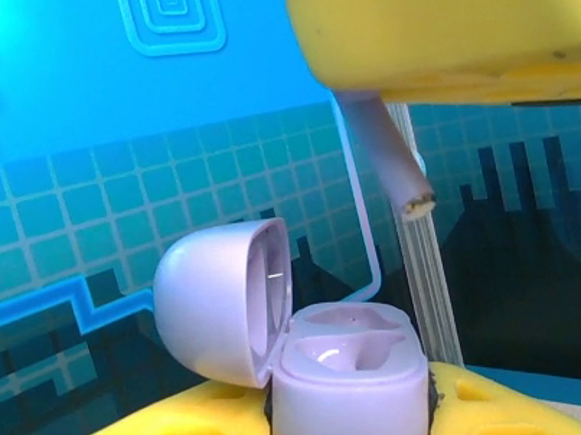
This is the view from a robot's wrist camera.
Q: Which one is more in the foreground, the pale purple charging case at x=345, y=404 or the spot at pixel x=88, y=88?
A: the pale purple charging case at x=345, y=404
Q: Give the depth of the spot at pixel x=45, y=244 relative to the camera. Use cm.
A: Roughly 49.1 centimetres from the viewpoint.
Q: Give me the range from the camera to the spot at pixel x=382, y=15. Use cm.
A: Maybe 6.0 centimetres.
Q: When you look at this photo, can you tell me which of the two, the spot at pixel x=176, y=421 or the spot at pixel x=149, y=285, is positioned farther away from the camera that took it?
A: The spot at pixel x=149, y=285 is further away.
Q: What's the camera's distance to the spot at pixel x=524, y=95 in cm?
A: About 7.5 centimetres.
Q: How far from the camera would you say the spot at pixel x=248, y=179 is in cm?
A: 62.7 centimetres from the camera.
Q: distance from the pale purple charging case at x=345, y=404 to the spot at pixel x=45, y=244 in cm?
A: approx 47.2 centimetres
